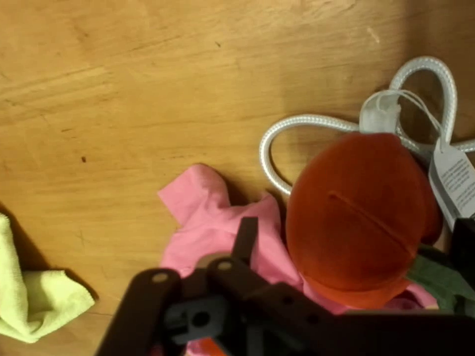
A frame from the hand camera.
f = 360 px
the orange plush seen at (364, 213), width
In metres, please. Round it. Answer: about 0.07 m
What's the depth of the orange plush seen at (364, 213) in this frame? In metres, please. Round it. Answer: about 0.15 m
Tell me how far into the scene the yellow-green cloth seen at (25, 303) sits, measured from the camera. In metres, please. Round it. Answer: about 0.34 m
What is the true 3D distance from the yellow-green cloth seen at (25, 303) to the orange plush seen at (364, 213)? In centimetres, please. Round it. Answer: about 35 cm
